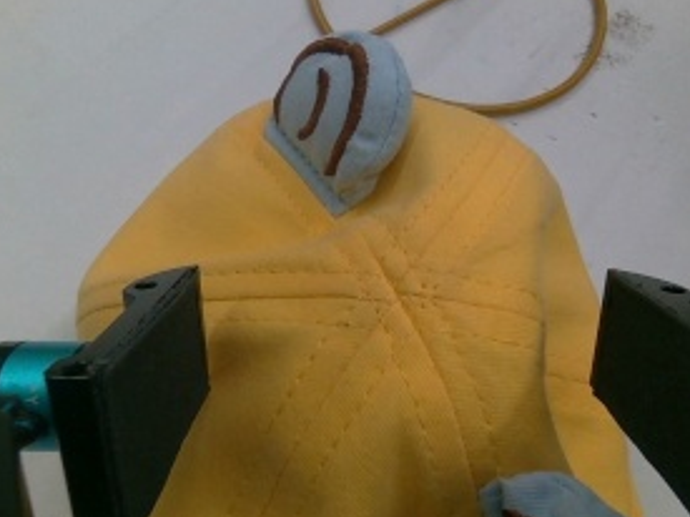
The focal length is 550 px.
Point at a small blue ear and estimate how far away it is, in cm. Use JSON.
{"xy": [337, 129], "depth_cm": 10.9}
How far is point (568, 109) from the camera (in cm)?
26.7
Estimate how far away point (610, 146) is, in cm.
26.3
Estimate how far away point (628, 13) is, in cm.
29.4
